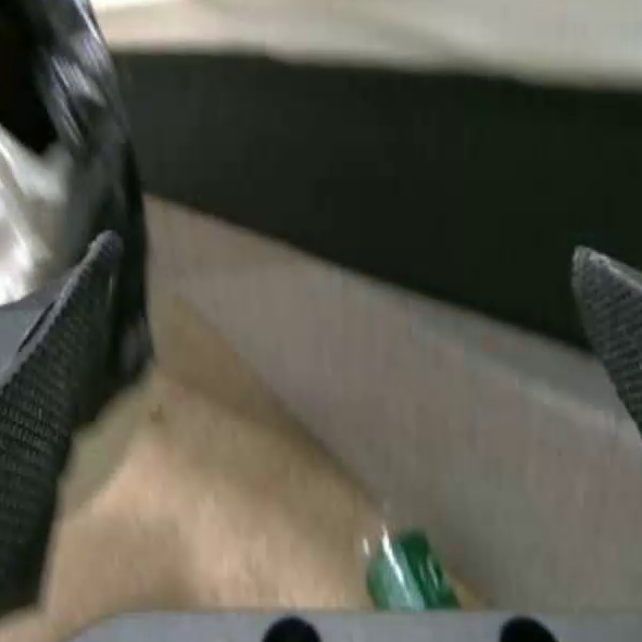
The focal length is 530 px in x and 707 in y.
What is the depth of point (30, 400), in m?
0.085
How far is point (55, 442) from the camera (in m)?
0.092
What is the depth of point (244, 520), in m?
0.470
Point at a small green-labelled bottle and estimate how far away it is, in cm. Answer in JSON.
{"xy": [407, 570], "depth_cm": 37.2}
